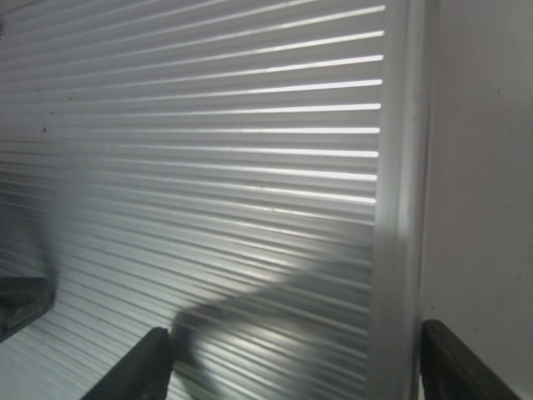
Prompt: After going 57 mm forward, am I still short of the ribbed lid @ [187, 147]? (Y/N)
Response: N

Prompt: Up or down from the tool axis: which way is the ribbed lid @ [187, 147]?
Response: up

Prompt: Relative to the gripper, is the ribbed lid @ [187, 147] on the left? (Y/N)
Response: Y

